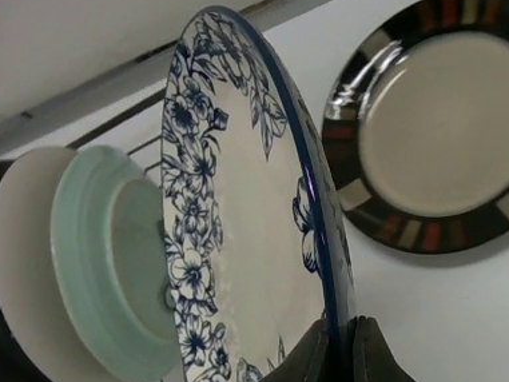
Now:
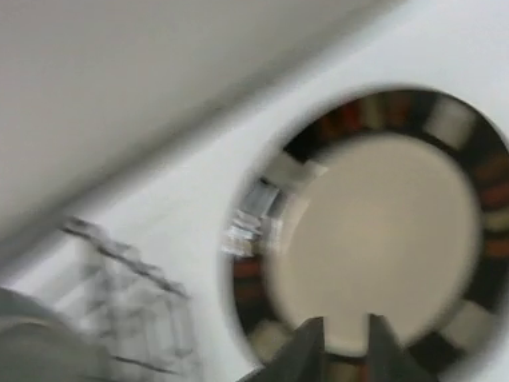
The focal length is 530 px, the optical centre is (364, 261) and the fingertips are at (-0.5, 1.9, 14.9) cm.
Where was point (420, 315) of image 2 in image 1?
[481, 189]
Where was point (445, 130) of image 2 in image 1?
out of view
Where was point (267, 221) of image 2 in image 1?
[360, 92]
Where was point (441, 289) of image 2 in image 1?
[502, 171]
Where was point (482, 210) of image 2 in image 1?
out of view
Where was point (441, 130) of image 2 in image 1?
out of view
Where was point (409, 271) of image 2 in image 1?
[477, 153]
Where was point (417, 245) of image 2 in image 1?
[488, 132]
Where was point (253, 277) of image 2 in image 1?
[346, 139]
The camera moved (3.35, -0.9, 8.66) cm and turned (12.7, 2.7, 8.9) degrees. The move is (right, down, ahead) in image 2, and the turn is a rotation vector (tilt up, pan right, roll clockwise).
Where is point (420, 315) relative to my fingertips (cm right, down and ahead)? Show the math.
In image 1: (481, 189)
Lens distortion: small
Corrected for the turn = (481, 189) rotated by (-12.7, -2.7, -8.9) degrees = (451, 292)
Parallax in x = 451 - 420 = 31 px
Pixels from centre = 451 - 364 = 87 px
Depth = (focal length × move right - pixels from centre × move ahead) / parallax = (530 × 3.35 - 87 × 8.66) / 31 = (1775.5 - 753.42) / 31 = 1022.08 / 31 = 33.0 cm
Right of the camera = (x - centre x) × depth / focal length = (420 - 364) × 33.0 / 530 = 3.5 cm
Down from the camera = (y - centre y) × depth / focal length = (315 - 261) × 33.0 / 530 = 3.4 cm
From the fingertips = (right, down, depth) - fingertips = (3.5, 3.4, 33.0) - (-0.5, 1.9, 14.9) = (4.0, 1.5, 18.1) cm
If I closed now, would that point be between the fingertips? no
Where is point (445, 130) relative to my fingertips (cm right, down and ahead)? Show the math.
In image 1: out of view, so can't triangulate
Depth ≈ 35.1 cm
Right of the camera = (x - centre x) × depth / focal length = (445 - 364) × 35.1 / 530 = 5.4 cm
Down from the camera = (y - centre y) × depth / focal length = (130 - 261) × 35.1 / 530 = -8.7 cm
From the fingertips = (right, down, depth) - fingertips = (5.4, -8.7, 35.1) - (-0.5, 1.9, 14.9) = (5.9, -10.6, 20.2) cm
If I closed now, would that point be between the fingertips? no
